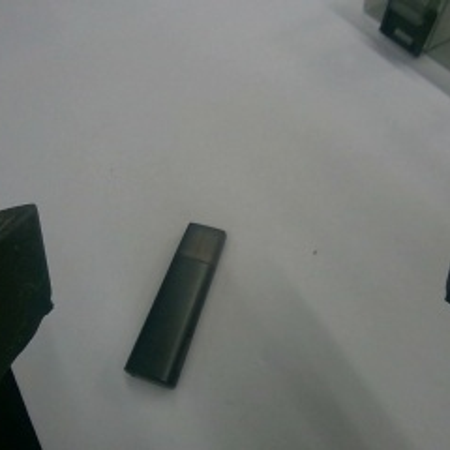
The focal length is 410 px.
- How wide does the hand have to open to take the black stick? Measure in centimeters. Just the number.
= 1.7
